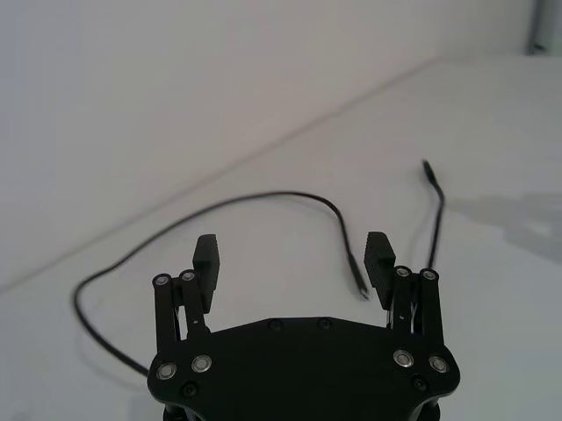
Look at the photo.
> Is the spot at (291, 324) in excess of 2 inches from the lens?
Yes.
> How far into the scene is the spot at (333, 243), counting from the camera? I need it in inches. Digits only.
12.8
> Can you tell how far the spot at (234, 140) is from the camera? I need it in inches. Digits only.
18.0
> How far away from the viewer does the spot at (453, 339) sit? I need it in inches. Digits only.
8.7
> How far from the camera would you say the spot at (514, 282) is? I need it in inches. Digits only.
9.6
> Estimate the distance from the camera to the spot at (389, 360). I need it in inches. Digits only.
4.0
> Estimate depth: the spot at (362, 61). I need it in inches. Digits only.
22.1
